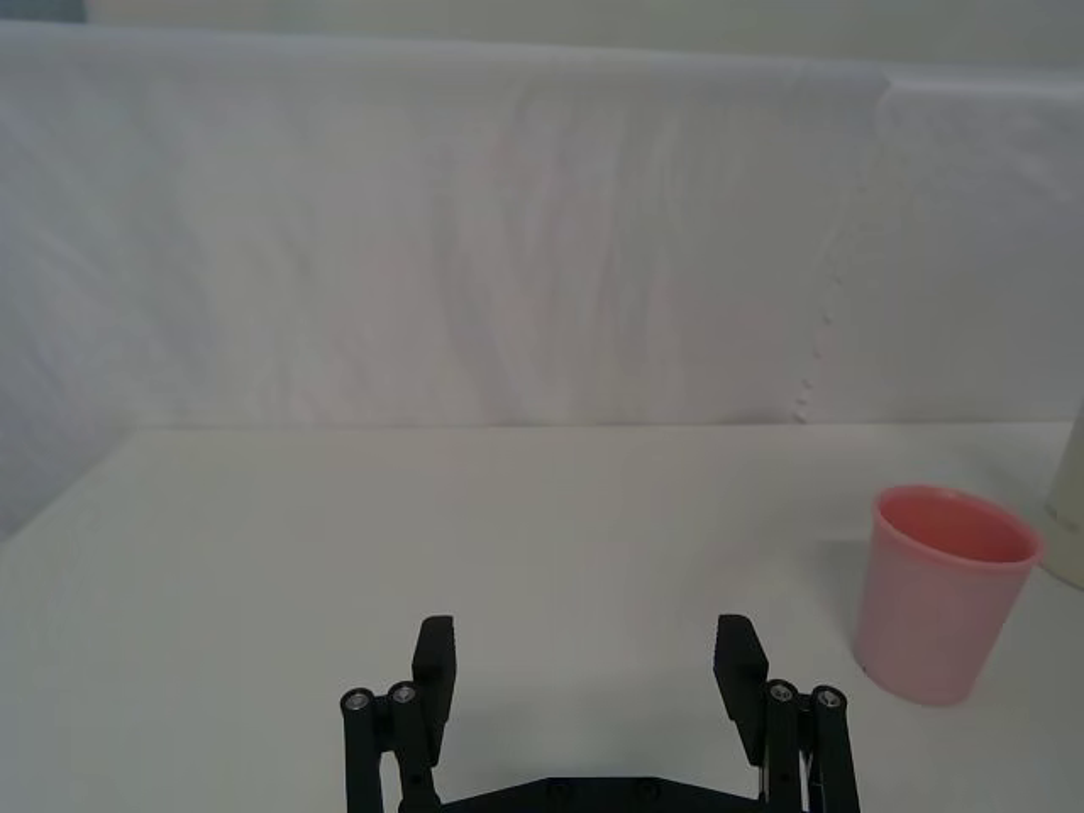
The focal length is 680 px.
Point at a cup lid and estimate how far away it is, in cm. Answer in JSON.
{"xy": [942, 590], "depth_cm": 29.9}
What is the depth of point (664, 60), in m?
0.487
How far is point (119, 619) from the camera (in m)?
0.364
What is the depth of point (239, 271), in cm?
53.1
